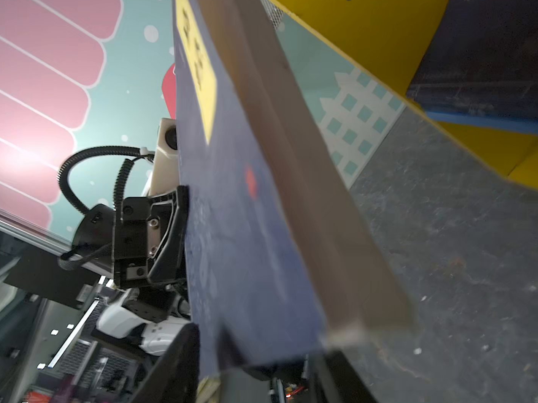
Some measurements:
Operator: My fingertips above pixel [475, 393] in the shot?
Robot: Yes.
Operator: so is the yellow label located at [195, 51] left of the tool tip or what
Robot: Yes
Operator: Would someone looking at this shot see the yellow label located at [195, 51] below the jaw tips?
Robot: No.
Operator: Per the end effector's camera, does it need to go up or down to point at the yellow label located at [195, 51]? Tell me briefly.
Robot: Looks like up.
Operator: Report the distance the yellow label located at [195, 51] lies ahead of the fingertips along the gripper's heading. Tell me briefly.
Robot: 60 mm more.
